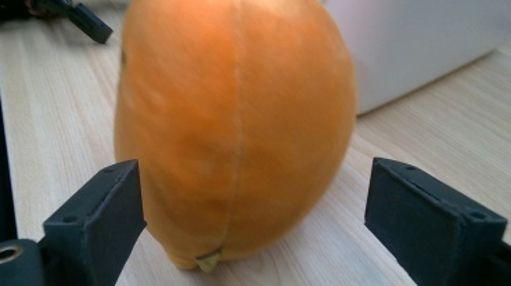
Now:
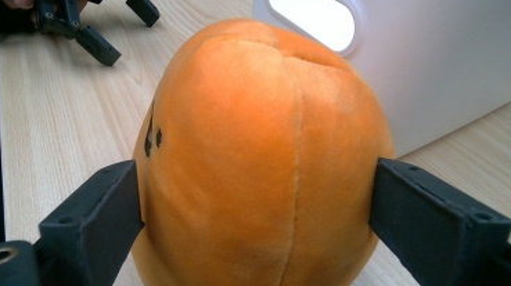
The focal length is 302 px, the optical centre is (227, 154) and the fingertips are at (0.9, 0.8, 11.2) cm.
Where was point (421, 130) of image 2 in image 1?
[400, 76]
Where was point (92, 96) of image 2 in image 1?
[87, 70]
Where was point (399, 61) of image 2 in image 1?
[370, 2]
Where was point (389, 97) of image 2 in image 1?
[361, 43]
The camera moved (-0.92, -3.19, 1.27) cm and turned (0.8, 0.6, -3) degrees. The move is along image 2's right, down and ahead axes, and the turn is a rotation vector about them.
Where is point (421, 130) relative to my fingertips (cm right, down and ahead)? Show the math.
In image 1: (400, 76)
Lens distortion: small
Without the rotation = (400, 76) rotated by (-0.8, -0.6, 3) degrees = (399, 90)
Shift in y = 90 - 130 = -40 px
Pixels from centre = 90 - 154 = -64 px
Depth = (focal length * move down - pixels from centre * move ahead) / shift = (302 * (-3.19) - (-64) * 1.27) / (-40) = (-963.38 - (-81.28)) / (-40) = -882.1 / (-40) = 22.1 cm
Right of the camera: about 14.4 cm
Down from the camera: about -1.8 cm
Offset = (right, down, depth) - fingertips = (14.4, -1.8, 22.1) - (0.9, 0.8, 11.2) = (13.5, -2.6, 10.9) cm
Between the fingers? no
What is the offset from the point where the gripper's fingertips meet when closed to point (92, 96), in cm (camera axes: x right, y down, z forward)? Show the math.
In image 1: (87, 70)
Lens distortion: small
Without the rotation = (87, 70) rotated by (-0.8, -0.6, 3) degrees = (88, 67)
Shift in y = 67 - 96 = -29 px
Pixels from centre = 67 - 154 = -87 px
Depth = (focal length * move down - pixels from centre * move ahead) / shift = (302 * (-3.19) - (-87) * 1.27) / (-29) = (-963.38 - (-110.49)) / (-29) = -852.89 / (-29) = 29.4 cm
Right of the camera: about -13.3 cm
Down from the camera: about -5.7 cm
Offset = (right, down, depth) - fingertips = (-13.3, -5.7, 29.4) - (0.9, 0.8, 11.2) = (-14.2, -6.5, 18.2) cm
Between the fingers? no
